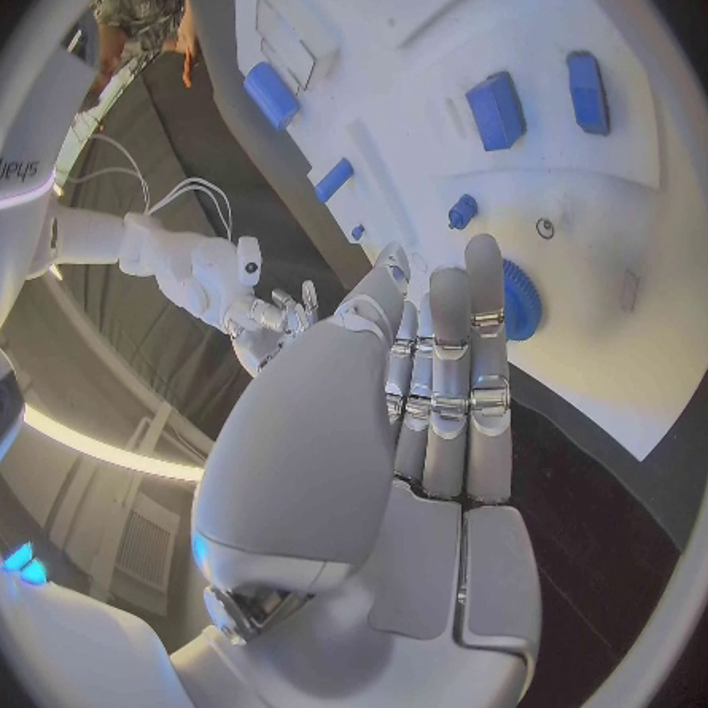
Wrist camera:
**Question:** how much behind pixel (x=382, y=217) is pixel (x=178, y=457)
Use m.
**Answer:** The distance from the camera to pixel (x=178, y=457) exceeds that to pixel (x=382, y=217) by 1.687 m.

**Question:** Tell me whether pixel (x=381, y=155) is closer to the camera than pixel (x=438, y=166). Answer yes or no.
**Answer:** no

**Question:** how much further back is pixel (x=186, y=404) compared to pixel (x=369, y=188)
Use m.
**Answer:** Depth-wise, pixel (x=186, y=404) exceeds pixel (x=369, y=188) by 0.876 m.

